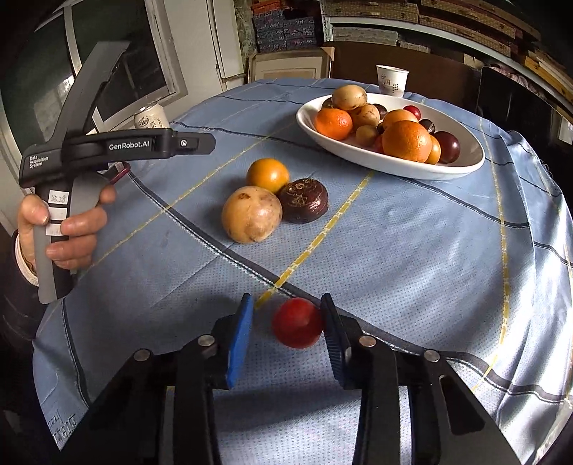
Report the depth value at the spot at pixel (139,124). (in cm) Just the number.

29.1

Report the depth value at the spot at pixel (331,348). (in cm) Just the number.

8.8

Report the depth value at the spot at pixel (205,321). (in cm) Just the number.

13.1

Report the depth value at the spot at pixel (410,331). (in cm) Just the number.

11.3

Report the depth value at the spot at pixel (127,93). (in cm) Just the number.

83.6

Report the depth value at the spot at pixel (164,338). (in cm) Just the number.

12.2

